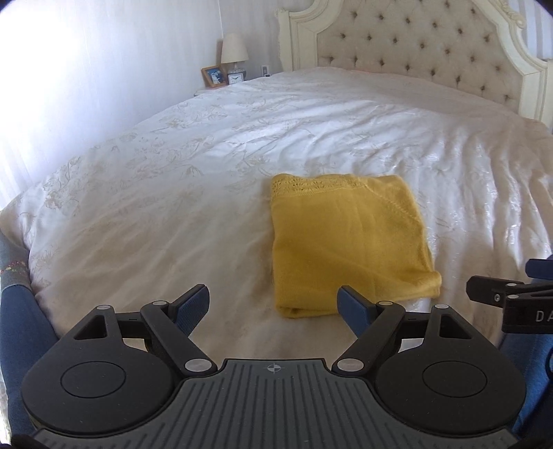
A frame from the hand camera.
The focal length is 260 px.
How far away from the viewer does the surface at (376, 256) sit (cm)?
Somewhere near 28.0cm.
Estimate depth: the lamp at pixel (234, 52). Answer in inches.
Maybe 60.3in.
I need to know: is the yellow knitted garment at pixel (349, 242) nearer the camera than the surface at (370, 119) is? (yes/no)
yes
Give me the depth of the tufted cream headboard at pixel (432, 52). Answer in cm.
About 96.5cm.
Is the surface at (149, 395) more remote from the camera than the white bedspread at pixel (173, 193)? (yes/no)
no
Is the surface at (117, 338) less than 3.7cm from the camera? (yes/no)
no
